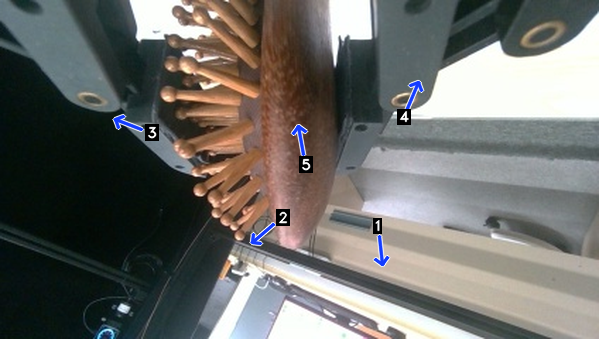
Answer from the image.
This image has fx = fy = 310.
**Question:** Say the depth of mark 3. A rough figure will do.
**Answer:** 4 feet.

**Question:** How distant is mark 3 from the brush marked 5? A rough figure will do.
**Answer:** 4 feet.

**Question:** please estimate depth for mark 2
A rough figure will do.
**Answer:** 4 feet.

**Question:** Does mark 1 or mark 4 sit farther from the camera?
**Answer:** Mark 1.

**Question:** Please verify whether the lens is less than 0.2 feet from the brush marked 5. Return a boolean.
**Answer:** False

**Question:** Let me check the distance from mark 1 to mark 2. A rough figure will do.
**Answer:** 2 feet.

